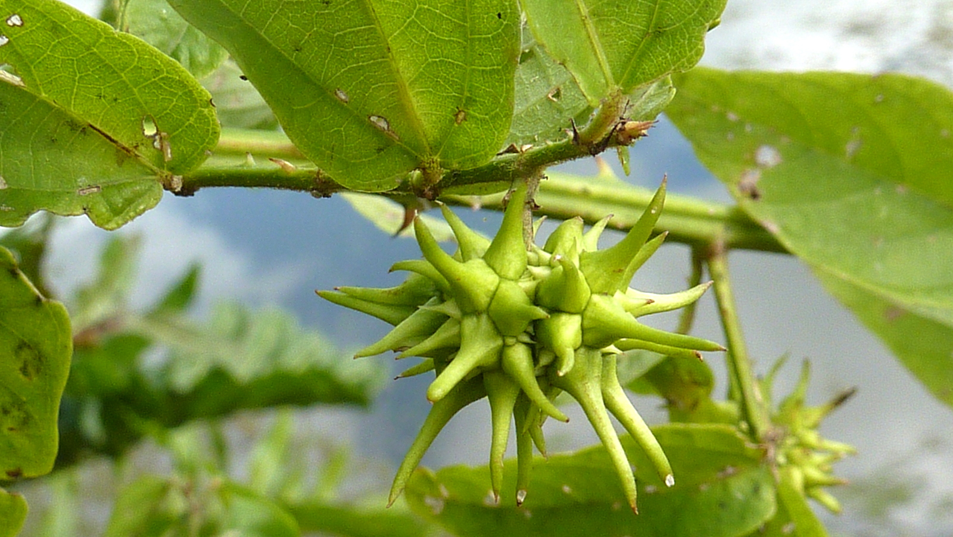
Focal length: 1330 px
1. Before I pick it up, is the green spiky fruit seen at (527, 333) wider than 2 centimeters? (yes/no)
yes
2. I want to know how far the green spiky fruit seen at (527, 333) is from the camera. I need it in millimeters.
125 millimeters
